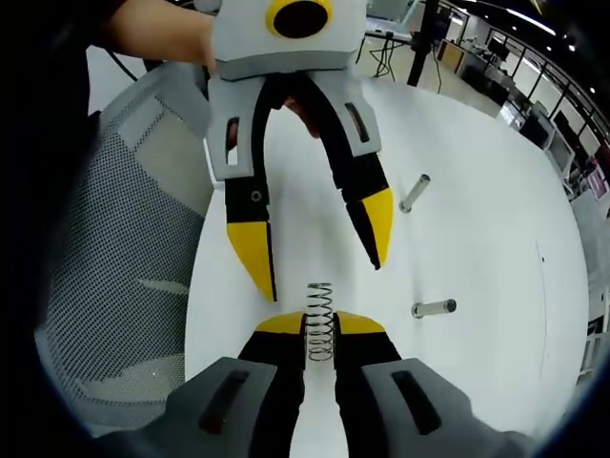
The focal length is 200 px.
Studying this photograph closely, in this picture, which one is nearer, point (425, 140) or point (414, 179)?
point (414, 179)

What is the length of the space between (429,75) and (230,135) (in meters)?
4.108

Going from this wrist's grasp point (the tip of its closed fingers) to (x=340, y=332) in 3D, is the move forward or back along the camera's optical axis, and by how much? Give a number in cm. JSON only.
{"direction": "back", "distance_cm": 4.0}

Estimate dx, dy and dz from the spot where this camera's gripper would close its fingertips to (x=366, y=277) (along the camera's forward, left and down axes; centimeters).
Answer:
(6.4, -4.8, -1.1)

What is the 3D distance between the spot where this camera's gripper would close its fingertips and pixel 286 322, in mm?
35

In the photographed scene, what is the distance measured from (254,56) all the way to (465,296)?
0.924ft

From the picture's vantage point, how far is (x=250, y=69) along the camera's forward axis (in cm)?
7.3

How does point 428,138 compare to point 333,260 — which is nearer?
point 333,260

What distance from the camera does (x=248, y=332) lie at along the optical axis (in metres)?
0.163

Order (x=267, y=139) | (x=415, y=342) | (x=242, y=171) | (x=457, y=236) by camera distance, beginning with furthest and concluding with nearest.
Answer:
(x=267, y=139)
(x=457, y=236)
(x=415, y=342)
(x=242, y=171)

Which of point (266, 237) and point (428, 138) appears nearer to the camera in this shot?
point (266, 237)

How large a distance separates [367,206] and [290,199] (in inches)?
5.27

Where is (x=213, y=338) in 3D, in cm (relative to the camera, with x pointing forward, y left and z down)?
(15.7, 9.6, 10.9)

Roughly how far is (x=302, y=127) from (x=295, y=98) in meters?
0.186

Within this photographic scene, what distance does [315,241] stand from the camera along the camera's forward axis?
0.205m

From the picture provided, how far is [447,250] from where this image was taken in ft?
0.665

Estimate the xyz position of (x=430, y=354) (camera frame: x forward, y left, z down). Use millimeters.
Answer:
(151, -120, 133)

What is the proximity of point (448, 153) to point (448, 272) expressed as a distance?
0.716ft

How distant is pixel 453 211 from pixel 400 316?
160 mm

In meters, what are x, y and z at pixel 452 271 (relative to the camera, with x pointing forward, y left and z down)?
(0.191, -0.161, 0.053)

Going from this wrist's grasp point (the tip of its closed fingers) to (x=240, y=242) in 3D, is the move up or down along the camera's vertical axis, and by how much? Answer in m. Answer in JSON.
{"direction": "up", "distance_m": 0.053}

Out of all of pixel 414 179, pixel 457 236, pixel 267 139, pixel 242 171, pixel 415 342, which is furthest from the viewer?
pixel 267 139

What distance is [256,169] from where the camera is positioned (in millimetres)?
94

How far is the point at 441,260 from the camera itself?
7.76 inches

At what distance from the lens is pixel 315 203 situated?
22.5 cm

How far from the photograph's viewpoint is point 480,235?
0.212 metres

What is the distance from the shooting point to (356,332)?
0.271ft
